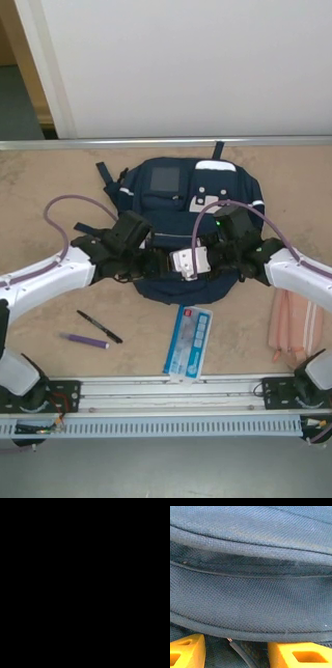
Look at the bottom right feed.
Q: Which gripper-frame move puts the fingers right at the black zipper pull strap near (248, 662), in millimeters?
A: right: 7; down: 4; back: 11
